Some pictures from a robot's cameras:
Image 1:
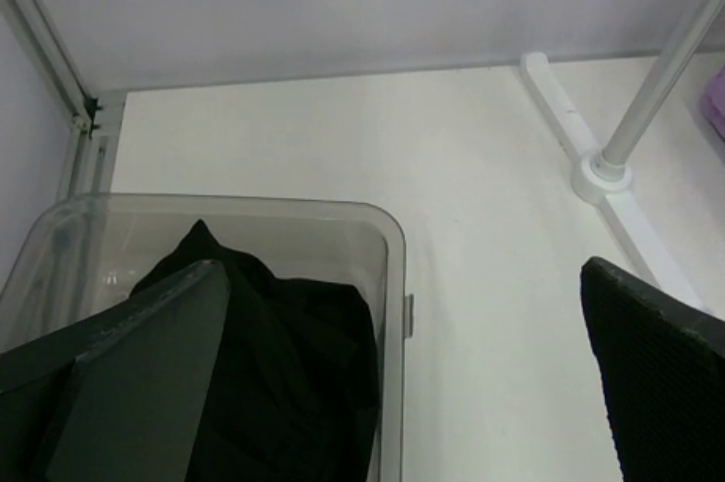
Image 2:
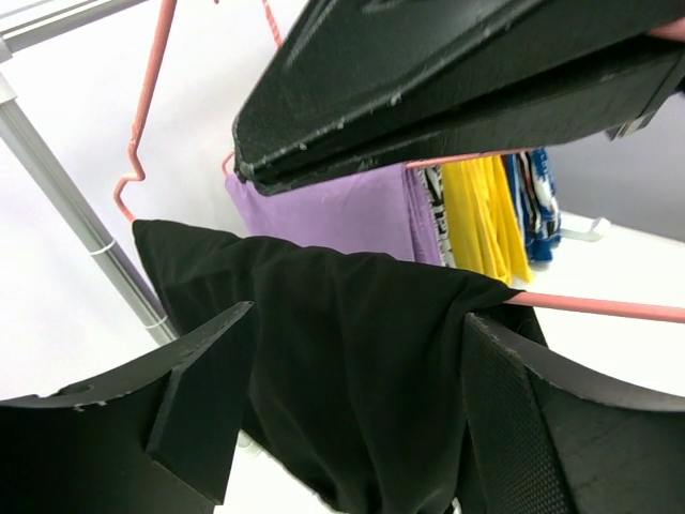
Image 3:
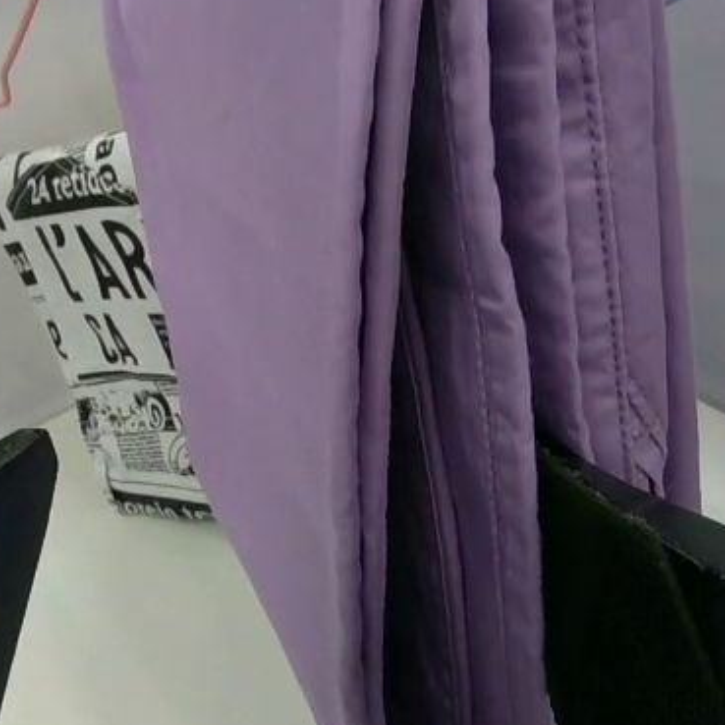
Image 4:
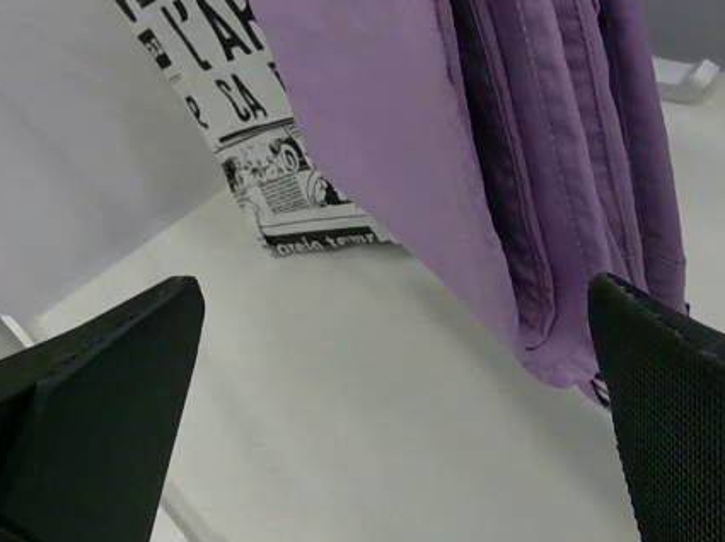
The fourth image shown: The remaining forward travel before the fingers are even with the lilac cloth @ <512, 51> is 5.5 centimeters.
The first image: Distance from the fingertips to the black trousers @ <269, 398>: 31.8 centimeters.
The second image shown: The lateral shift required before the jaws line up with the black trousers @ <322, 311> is 1.2 centimeters to the left.
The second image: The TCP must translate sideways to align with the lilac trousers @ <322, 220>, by 3.0 centimeters to the left.
